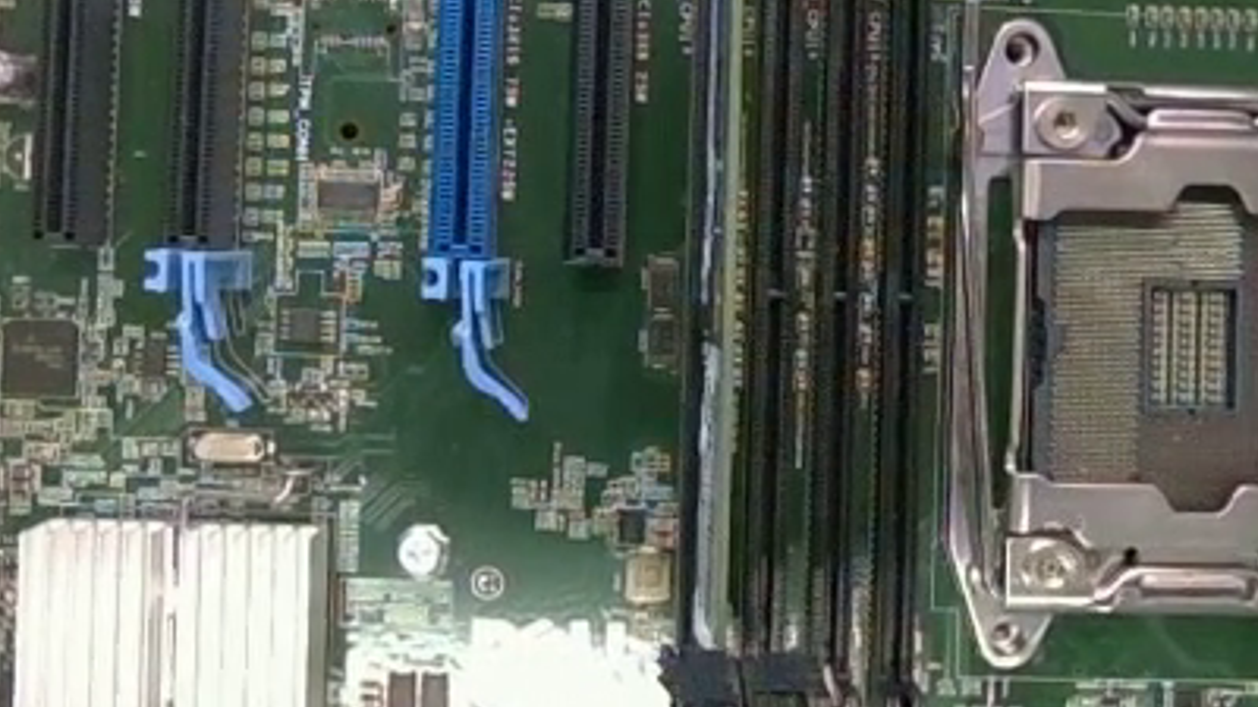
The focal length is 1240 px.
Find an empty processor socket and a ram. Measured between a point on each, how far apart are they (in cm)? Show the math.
Empty processor socket: at (1196, 328), depth ~ 19.8 cm
Ram: at (740, 221), depth ~ 19.8 cm
Difference in the image plane ~ 7.5 cm
Depth difference = 19.8 - 19.8 = 0.0 cm
Straight-line distance = sqrt(difference in the image plane**2 + depth difference**2) = sqrt(7.5**2 + 0.0**2) = 7.5 cm
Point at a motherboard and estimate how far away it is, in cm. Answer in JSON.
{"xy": [303, 501], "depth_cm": 19.6}
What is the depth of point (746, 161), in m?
0.199
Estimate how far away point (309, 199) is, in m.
0.198
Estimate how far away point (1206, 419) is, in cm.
19.8
